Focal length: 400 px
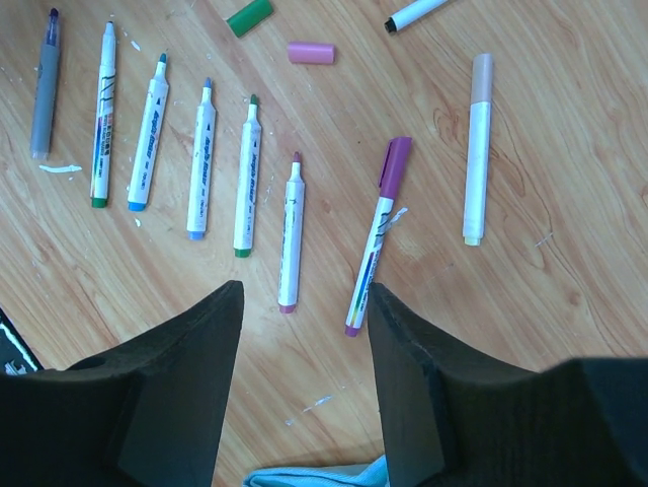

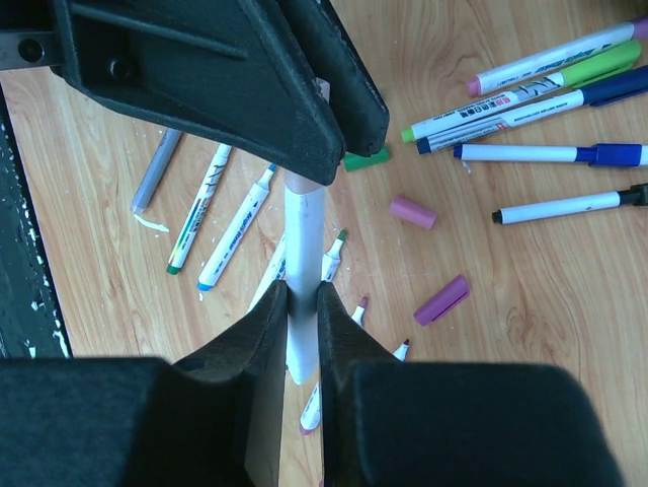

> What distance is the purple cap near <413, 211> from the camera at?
approximately 0.261 m
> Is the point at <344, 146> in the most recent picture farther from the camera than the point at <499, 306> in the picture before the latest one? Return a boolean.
false
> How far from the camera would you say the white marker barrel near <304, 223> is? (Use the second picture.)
approximately 0.122 m
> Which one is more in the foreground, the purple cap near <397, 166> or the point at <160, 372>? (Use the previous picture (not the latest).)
the point at <160, 372>
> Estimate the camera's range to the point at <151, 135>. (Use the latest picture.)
approximately 0.311 m
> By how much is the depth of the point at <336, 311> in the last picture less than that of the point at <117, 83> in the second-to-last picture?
0.170 m
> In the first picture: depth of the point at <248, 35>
approximately 0.269 m
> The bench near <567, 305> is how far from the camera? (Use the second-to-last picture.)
approximately 0.271 m
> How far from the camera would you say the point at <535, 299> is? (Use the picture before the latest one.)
approximately 0.273 m
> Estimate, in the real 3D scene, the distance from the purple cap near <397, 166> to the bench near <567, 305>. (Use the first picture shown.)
approximately 0.154 m
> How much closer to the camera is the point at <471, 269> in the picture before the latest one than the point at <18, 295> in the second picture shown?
0.077 m
